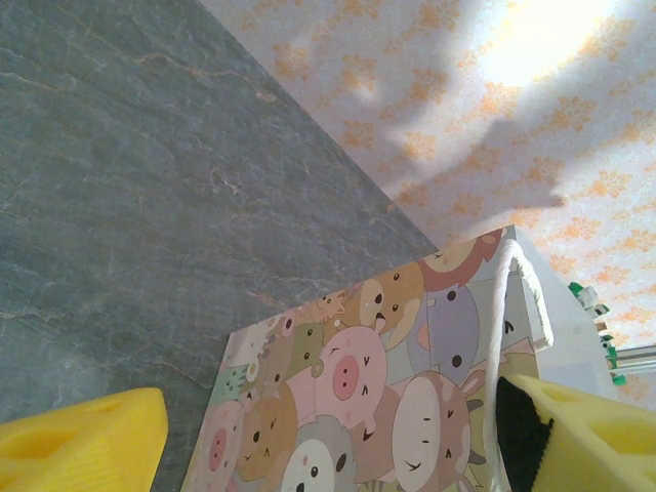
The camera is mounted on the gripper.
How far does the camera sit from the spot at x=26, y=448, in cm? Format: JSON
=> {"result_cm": 7.1}
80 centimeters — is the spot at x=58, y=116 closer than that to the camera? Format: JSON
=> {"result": true}
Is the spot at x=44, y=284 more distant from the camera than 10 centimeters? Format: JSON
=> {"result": true}
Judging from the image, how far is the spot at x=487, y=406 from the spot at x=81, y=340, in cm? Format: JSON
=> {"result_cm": 27.0}
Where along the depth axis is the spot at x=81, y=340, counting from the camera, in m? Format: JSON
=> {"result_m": 0.287}
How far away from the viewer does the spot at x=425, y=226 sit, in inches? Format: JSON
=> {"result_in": 28.5}
